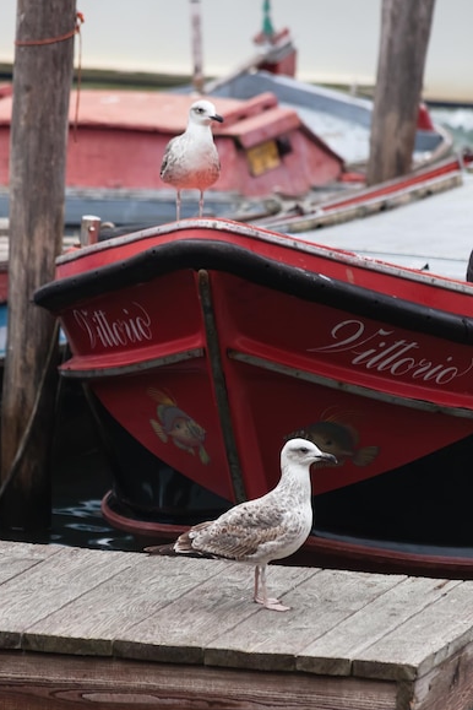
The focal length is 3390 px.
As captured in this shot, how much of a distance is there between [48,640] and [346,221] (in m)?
11.0

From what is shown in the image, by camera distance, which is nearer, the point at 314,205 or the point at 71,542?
the point at 71,542

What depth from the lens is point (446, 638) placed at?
985 centimetres

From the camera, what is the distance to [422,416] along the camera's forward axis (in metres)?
14.6

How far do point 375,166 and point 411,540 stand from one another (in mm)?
9333

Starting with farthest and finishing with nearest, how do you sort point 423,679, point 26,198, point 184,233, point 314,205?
point 314,205 > point 26,198 > point 184,233 > point 423,679

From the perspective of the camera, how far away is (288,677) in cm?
972

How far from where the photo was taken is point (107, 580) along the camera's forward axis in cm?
1094

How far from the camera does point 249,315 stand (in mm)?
14031

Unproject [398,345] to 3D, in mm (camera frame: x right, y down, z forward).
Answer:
(673, -41, 14070)

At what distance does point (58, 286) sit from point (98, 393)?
3.58 ft

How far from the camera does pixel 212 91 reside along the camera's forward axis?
36.6 metres

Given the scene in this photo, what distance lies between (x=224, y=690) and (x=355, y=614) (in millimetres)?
613

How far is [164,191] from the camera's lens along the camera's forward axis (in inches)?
1117

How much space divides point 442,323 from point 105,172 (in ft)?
50.4

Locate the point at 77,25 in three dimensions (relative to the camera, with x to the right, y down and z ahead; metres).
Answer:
(-0.80, -1.66, 17.11)

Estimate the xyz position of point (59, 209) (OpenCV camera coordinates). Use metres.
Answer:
(-0.87, -0.72, 16.67)

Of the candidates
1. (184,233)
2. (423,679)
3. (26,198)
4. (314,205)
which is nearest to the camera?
(423,679)

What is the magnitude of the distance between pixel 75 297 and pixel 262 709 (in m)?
5.35

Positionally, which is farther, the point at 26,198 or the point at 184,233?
the point at 26,198

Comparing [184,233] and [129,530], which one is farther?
[129,530]

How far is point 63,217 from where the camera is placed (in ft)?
55.2

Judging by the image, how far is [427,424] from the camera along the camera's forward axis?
48.2 feet
